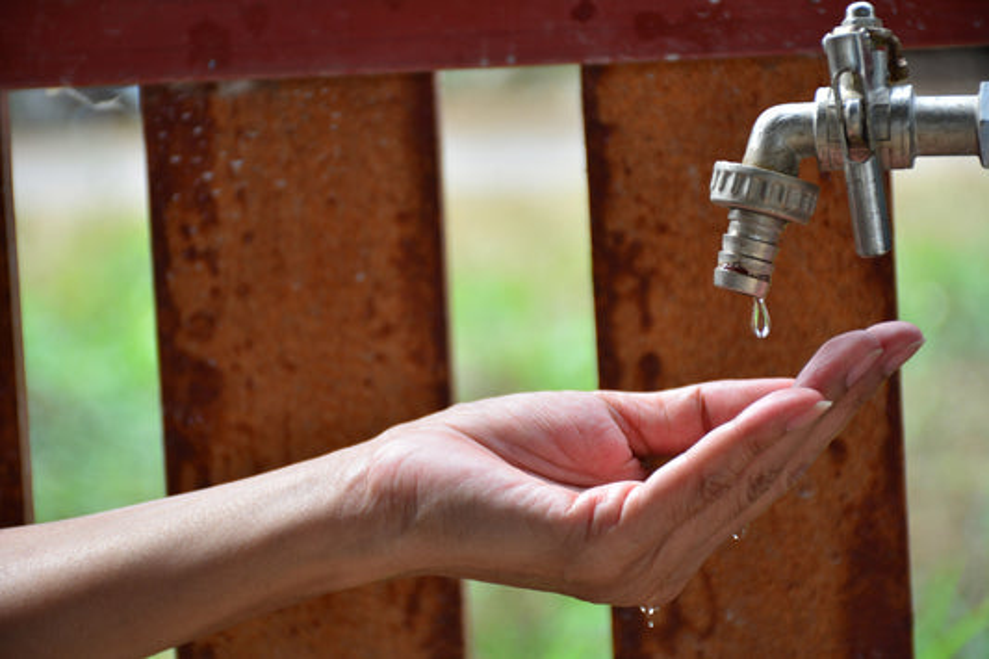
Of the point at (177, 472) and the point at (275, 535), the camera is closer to the point at (275, 535).
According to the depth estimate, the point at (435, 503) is 487 mm from the camera.
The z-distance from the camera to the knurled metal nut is 451 mm.
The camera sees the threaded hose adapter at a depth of 457 mm.
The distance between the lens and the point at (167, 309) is 594 mm.
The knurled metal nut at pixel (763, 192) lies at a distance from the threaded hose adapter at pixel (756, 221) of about 11 mm.
